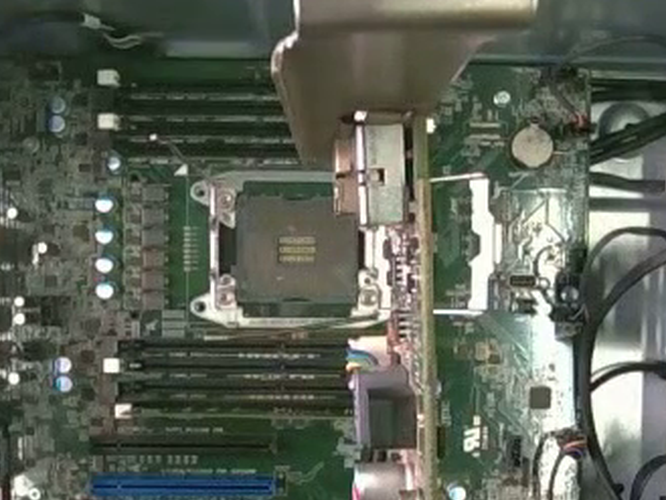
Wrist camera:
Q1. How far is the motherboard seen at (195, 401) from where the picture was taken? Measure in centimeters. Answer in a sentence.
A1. Along the camera's viewing axis, the motherboard seen at (195, 401) is 38.4 cm out.

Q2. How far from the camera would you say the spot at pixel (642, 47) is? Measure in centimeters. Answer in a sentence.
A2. The distance between the lens and the spot at pixel (642, 47) is 37.3 cm.

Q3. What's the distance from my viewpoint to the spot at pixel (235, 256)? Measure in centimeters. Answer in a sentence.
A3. The distance from the camera to the spot at pixel (235, 256) is 38.8 cm.

